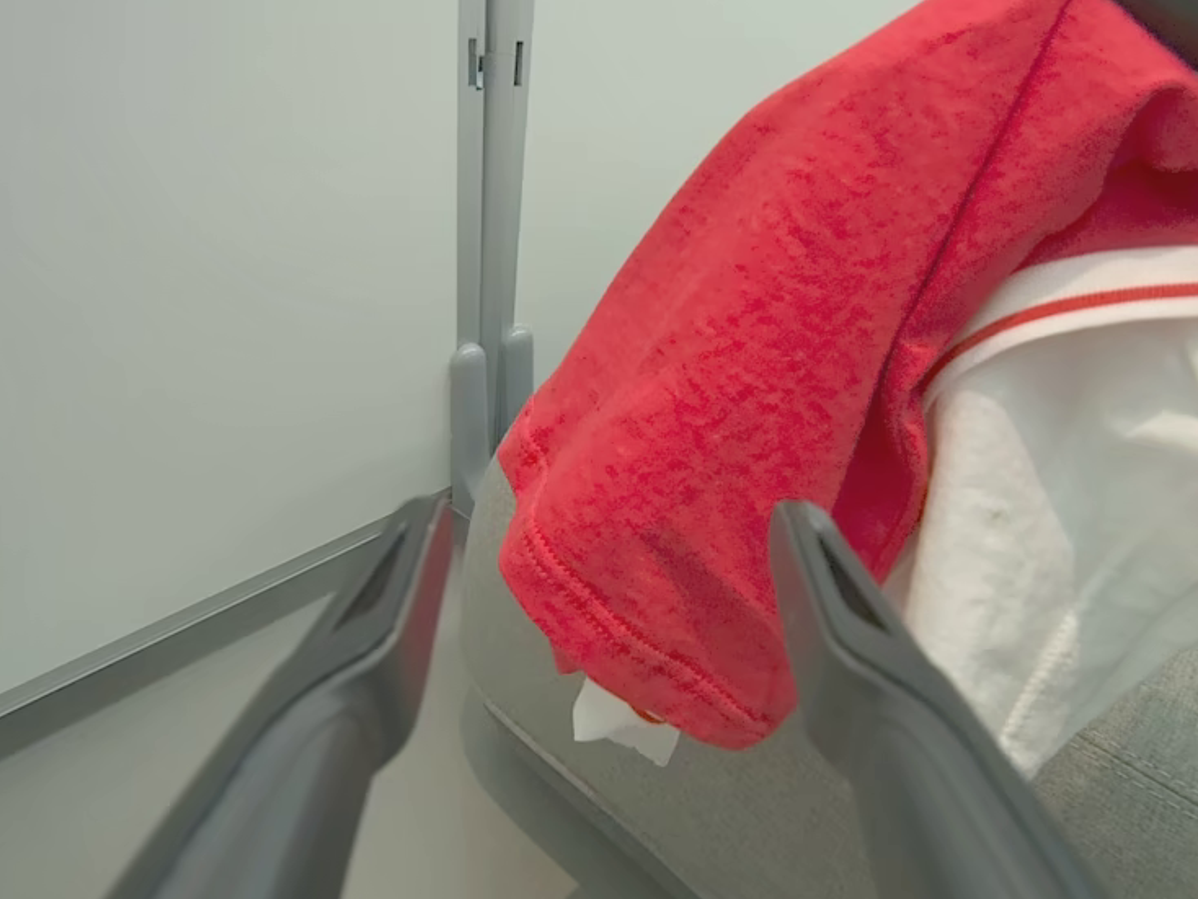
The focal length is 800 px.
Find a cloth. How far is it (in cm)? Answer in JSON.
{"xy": [1004, 144], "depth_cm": 16.9}
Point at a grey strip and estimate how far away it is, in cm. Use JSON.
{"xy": [155, 638], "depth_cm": 66.1}
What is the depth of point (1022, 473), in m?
0.19
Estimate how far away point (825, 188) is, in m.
0.18
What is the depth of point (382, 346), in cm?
71.1
